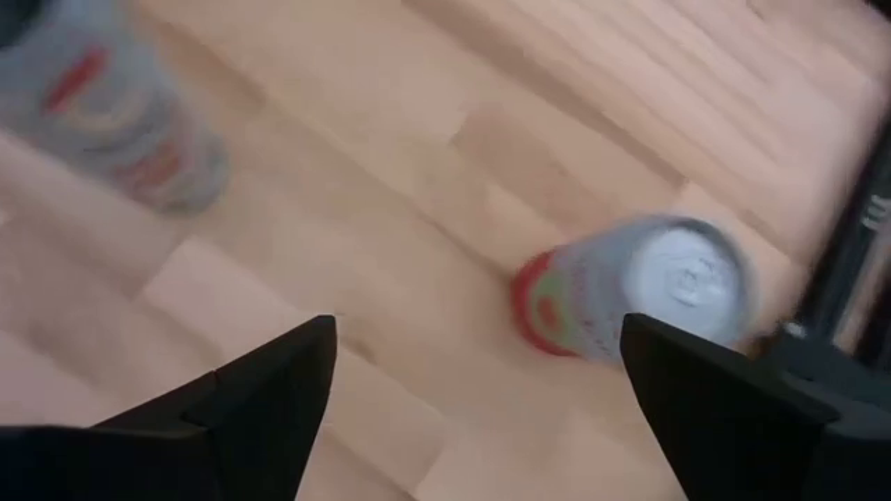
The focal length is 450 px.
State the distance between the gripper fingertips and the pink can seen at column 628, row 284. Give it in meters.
about 0.084m

